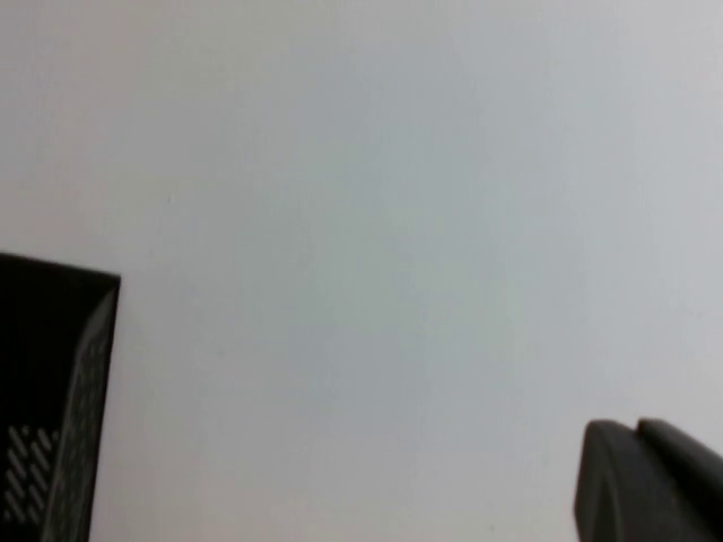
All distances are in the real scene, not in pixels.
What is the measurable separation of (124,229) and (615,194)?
0.310m

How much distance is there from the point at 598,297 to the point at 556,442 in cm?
10.3

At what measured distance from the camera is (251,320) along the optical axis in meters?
0.436

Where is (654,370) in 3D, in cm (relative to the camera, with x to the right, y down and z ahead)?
(20.3, 6.2, 46.4)

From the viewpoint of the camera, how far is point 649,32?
0.428 meters

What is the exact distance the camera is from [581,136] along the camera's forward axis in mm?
434

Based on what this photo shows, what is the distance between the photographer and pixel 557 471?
1.549 feet

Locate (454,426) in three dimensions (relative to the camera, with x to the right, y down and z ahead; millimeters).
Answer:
(69, 99, 460)

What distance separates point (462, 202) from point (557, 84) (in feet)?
0.305

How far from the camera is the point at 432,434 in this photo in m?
0.460

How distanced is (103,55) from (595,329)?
352 mm

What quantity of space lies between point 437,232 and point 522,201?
58 mm

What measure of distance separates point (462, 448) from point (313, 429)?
0.102m

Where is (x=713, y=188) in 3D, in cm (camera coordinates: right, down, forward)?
(23.4, -5.9, 44.6)

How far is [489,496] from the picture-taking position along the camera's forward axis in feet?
1.547

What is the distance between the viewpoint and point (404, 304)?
443mm

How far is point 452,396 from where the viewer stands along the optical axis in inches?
17.96

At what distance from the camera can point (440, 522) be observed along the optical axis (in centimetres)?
47.1
